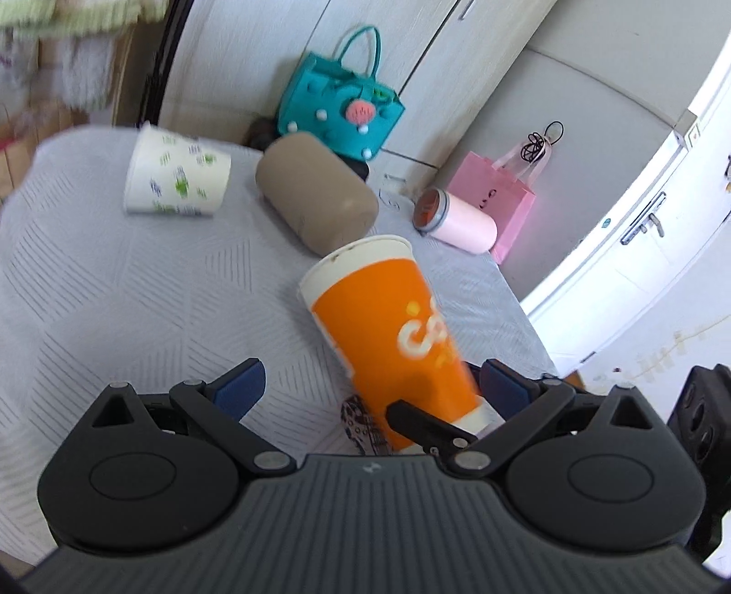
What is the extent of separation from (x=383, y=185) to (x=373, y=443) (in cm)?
116.8

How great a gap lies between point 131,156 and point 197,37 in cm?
65.5

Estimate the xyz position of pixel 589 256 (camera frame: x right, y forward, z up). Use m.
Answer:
(0.642, 0.846, 0.077)

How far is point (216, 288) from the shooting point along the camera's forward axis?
225 mm

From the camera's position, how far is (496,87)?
108.8cm

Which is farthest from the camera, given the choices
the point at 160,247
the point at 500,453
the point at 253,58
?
the point at 253,58

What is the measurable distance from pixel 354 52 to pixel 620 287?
1.216 meters

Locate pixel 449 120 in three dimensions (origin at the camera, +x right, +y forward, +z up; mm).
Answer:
(294, 1129, 595)

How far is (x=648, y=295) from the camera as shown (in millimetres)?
1172

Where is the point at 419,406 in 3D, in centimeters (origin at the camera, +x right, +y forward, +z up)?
(2.8, 18.2, -6.9)

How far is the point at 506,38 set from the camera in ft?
2.933

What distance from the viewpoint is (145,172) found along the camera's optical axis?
195 millimetres

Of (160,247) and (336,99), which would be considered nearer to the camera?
(160,247)

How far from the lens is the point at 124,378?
0.489 feet

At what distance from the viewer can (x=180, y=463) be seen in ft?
0.173

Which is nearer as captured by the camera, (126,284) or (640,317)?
(126,284)

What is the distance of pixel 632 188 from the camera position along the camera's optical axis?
0.672 m

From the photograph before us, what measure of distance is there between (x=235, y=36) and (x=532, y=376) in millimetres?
970

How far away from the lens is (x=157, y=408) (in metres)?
0.081

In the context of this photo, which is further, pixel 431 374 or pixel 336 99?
pixel 336 99

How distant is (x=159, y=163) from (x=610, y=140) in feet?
3.344

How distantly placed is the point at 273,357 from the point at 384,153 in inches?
42.36

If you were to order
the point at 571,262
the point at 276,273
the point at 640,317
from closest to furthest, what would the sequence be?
the point at 276,273, the point at 571,262, the point at 640,317
